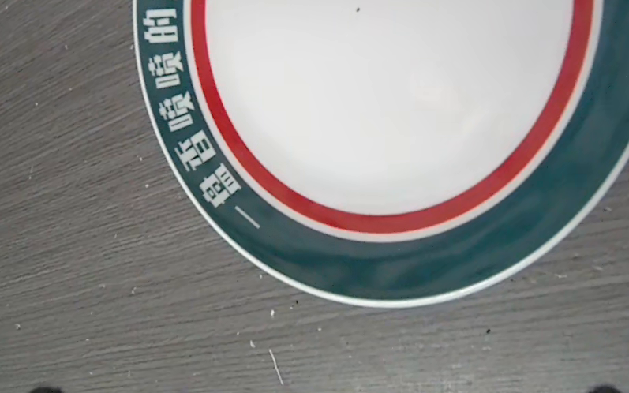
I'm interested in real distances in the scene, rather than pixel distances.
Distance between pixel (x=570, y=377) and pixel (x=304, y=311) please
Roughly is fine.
12 cm
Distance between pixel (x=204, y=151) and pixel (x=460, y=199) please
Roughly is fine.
11 cm
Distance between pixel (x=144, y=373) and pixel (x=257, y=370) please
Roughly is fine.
8 cm
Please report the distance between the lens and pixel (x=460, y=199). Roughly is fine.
19 cm
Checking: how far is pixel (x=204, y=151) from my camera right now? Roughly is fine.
23 cm
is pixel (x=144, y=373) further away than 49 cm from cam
No
